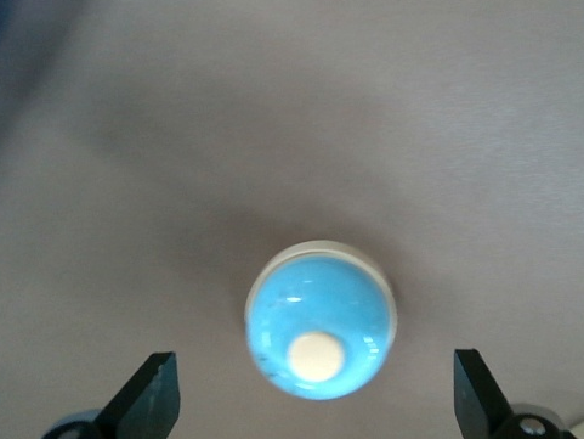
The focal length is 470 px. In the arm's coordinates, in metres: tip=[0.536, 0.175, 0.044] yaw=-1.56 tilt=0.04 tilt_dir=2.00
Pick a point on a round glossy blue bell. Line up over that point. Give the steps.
Round glossy blue bell: at (319, 318)
Going straight down, the gripper lands at: (317, 349)
Gap right in the picture ≈ 0.000 m
Gap up in the picture ≈ 0.010 m
Picture right, in the arm's axes = (cos(yaw), sin(yaw)) = (cos(-1.56), sin(-1.56)) = (0.011, -1.000)
Picture up, in the arm's axes = (-sin(yaw), cos(yaw)) = (1.000, 0.011)
Move = gap right × picture right + gap up × picture up = 0.000 × (0.011, -1.000) + 0.010 × (1.000, 0.011) = (0.010, 0.000) m
Target = tip + move = (0.536, 0.175) + (0.010, 0.000) = (0.546, 0.175) m
Distance to move = √(0.010² + 0.000²) = 0.010 m
Lined up before the move (within 0.02 m)? 0.010 < 0.02, so yes
